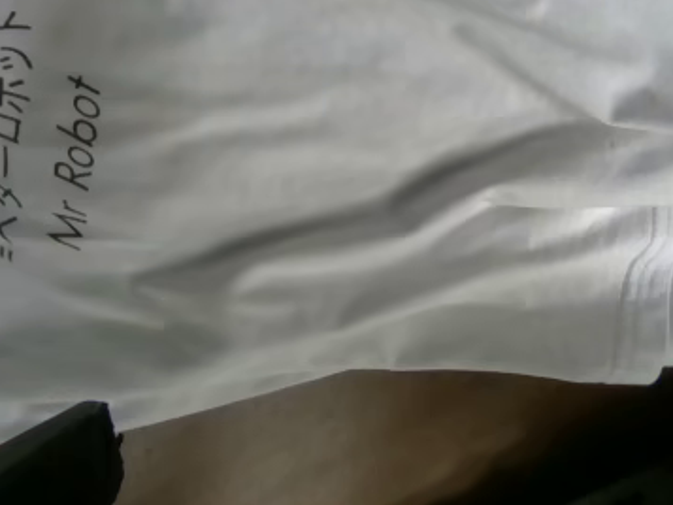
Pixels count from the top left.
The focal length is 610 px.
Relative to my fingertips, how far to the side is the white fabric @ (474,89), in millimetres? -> right 27
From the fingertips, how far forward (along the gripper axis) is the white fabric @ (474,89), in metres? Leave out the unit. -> 0.160
